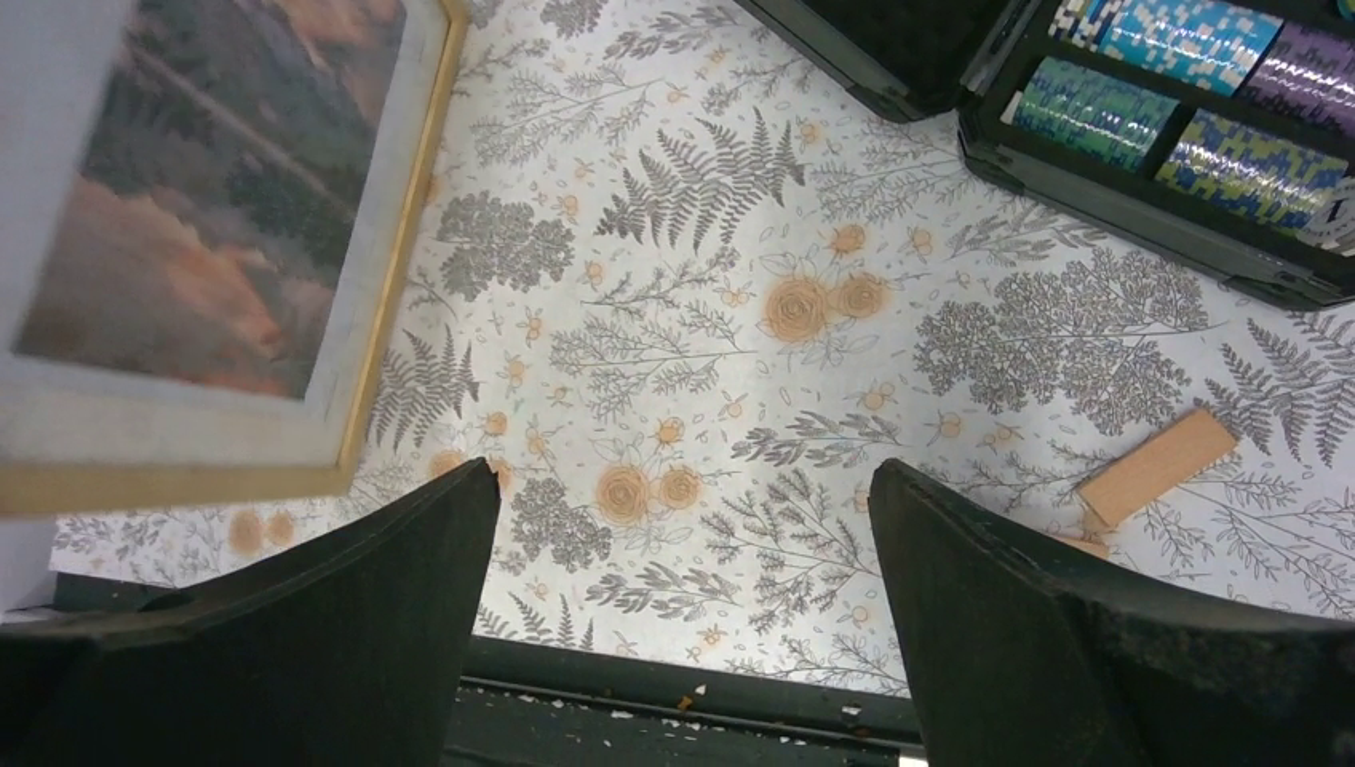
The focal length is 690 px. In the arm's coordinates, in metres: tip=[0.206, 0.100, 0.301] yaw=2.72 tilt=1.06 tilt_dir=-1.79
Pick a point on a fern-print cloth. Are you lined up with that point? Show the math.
Fern-print cloth: at (735, 304)
Where the gripper would land, going straight down: (850, 486)
Offset right in the picture ≈ -0.070 m
Offset up in the picture ≈ 0.123 m
Picture right, in the arm's axes = (cos(yaw), sin(yaw)) = (cos(2.72), sin(2.72)) = (-0.912, 0.409)
Picture up, in the arm's axes = (-sin(yaw), cos(yaw)) = (-0.409, -0.912)
Move = offset right · picture right + offset up · picture up = -0.070 · (-0.912, 0.409) + 0.123 · (-0.409, -0.912) = (0.014, -0.141) m
Target = tip + move = (0.206, 0.100) + (0.014, -0.141) = (0.220, -0.041) m
Length of the move = √(0.014² + (-0.141)²) = 0.142 m
Lined up (within 0.02 m)? 0.142 ≥ 0.02, so no
